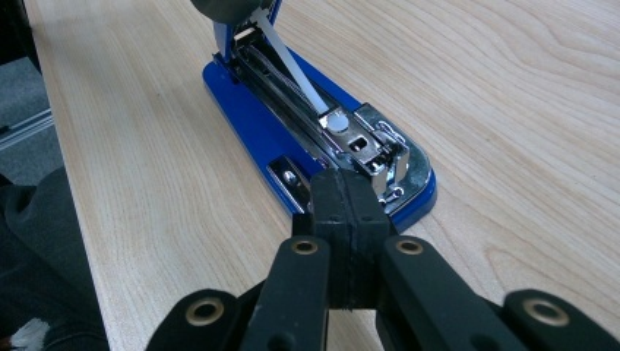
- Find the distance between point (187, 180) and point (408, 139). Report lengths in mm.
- I'd say 101 millimetres.
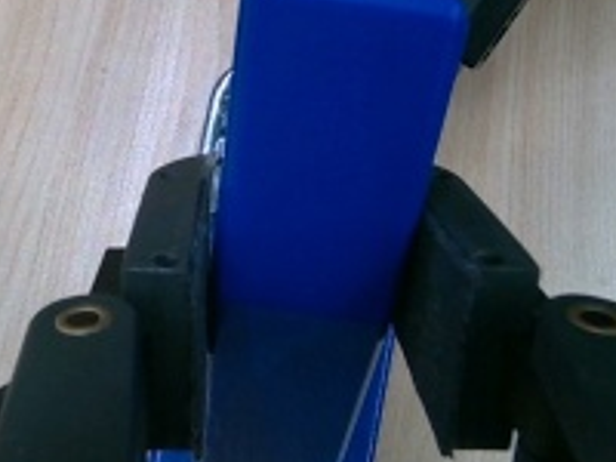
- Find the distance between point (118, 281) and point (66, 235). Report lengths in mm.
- I'd say 106 millimetres.
